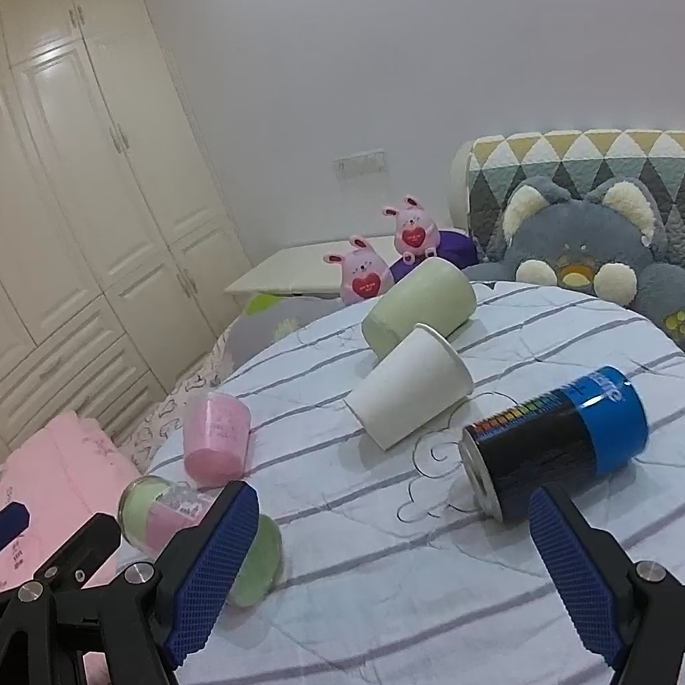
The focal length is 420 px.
The maximum extent of the white paper cup located at (x=420, y=377) is roughly 8.9 centimeters.
Edge to edge, the white paper cup located at (x=420, y=377) spans 6.0 centimeters.
Of the pink cup located at (x=215, y=421) and the white wardrobe, the one sitting further away is the white wardrobe.
In the real scene, the white paper cup located at (x=420, y=377) and the black-and-blue can located at (x=582, y=430) are separated by 13.2 centimeters, point to point.
Of the white paper cup located at (x=420, y=377) and the black-and-blue can, the one in front from the camera's view is the black-and-blue can.
